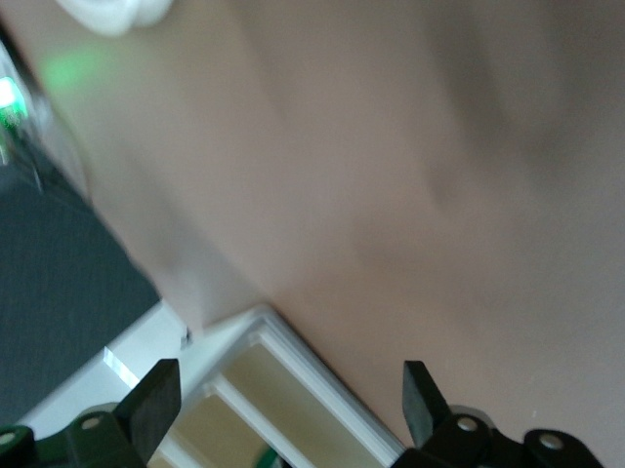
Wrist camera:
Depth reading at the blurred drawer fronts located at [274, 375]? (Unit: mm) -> Estimated at 407 mm.
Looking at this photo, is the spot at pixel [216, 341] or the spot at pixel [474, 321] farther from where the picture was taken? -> That's the spot at pixel [216, 341].
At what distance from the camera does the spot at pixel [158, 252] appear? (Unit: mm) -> About 563 mm from the camera.
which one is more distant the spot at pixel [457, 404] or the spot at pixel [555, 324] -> The spot at pixel [457, 404] is more distant.
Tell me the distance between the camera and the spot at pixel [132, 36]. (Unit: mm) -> Its depth is about 258 mm.
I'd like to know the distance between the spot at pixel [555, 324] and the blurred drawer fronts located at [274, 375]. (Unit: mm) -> That's roughly 295 mm.
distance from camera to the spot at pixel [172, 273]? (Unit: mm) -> Its depth is about 593 mm.
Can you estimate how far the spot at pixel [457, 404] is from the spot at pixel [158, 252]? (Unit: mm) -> I'd say 451 mm.
